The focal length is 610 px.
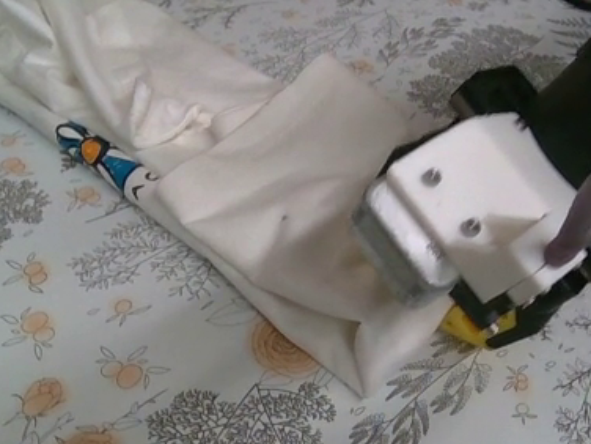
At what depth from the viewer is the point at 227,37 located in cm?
51.1

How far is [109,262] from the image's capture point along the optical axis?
0.338 meters

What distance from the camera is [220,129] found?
39.3 cm

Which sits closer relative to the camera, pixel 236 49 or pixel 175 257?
pixel 175 257

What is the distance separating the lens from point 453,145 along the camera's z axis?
0.198 m

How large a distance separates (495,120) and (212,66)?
30.0 cm

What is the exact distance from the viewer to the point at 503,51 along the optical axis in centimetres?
49.5

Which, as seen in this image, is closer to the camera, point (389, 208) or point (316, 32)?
point (389, 208)

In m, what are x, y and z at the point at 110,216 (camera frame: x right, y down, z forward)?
(-0.106, -0.003, 0.364)

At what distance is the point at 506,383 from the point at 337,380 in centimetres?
8.0

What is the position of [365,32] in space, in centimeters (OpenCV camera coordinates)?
(5.9, -15.7, 51.7)

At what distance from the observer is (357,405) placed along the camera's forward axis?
0.893 feet

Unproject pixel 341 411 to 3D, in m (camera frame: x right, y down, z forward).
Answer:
(0.021, 0.085, 0.270)

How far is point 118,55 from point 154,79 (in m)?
0.043

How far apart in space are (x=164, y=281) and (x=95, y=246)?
4.9 cm

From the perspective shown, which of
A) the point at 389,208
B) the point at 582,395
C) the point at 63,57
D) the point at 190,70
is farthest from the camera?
the point at 190,70

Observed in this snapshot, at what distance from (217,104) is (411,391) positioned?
0.791 feet

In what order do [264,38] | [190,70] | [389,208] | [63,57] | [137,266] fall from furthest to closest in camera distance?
[264,38]
[190,70]
[63,57]
[137,266]
[389,208]

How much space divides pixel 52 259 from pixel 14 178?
78mm

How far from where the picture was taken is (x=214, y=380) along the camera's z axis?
11.19 inches

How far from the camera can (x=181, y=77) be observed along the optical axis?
0.462 meters

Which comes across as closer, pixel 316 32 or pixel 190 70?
pixel 190 70

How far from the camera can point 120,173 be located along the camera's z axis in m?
0.367
